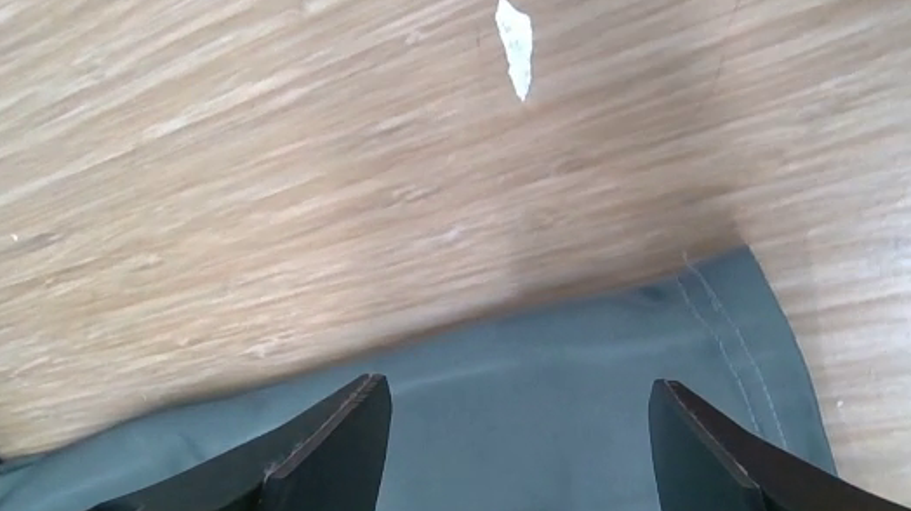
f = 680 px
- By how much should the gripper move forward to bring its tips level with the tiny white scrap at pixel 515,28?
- around 112 millimeters
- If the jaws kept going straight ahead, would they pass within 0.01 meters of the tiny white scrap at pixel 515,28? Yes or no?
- no
